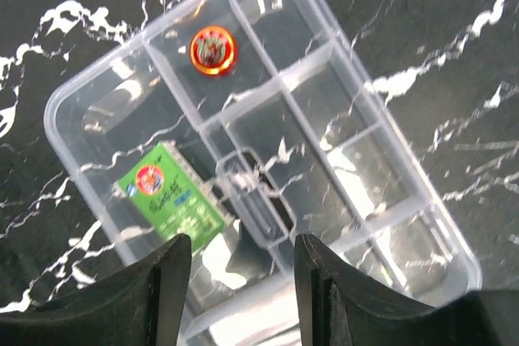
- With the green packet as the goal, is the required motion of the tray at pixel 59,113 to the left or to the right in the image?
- right
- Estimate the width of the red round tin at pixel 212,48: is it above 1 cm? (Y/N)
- Y
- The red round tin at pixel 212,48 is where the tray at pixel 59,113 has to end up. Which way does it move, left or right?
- right
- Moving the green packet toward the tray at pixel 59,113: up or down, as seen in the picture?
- up
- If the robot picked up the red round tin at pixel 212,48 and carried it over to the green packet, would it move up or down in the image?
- down
